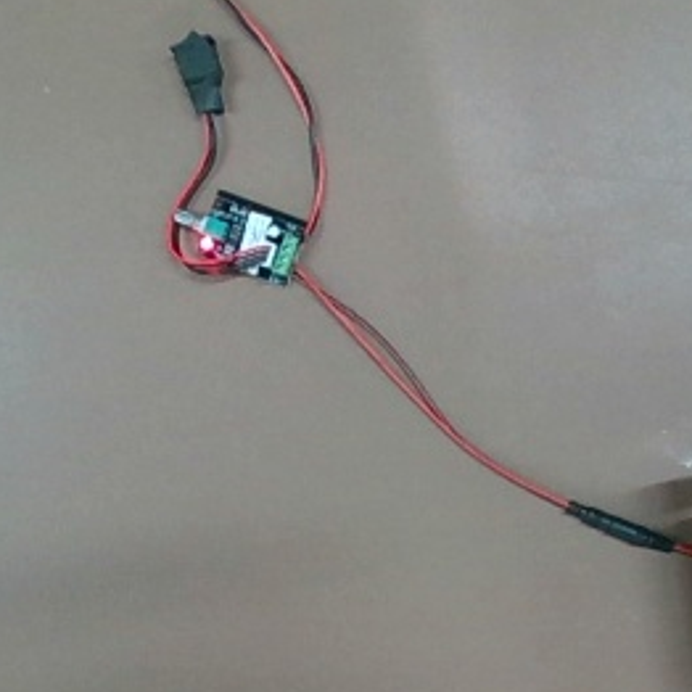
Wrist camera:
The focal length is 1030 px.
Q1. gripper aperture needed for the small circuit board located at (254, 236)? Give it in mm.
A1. The small circuit board located at (254, 236) has a width of 35 millimetres.

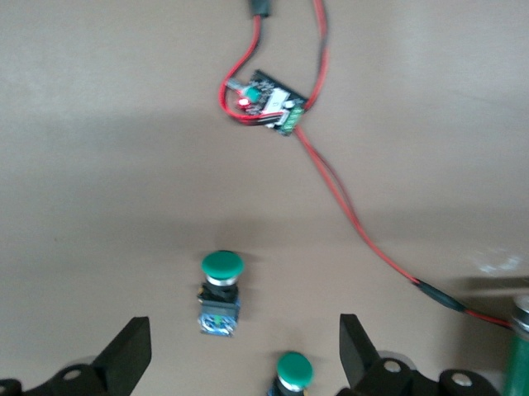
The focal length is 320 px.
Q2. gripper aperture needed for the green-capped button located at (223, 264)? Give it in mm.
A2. The green-capped button located at (223, 264) has a width of 37 millimetres.

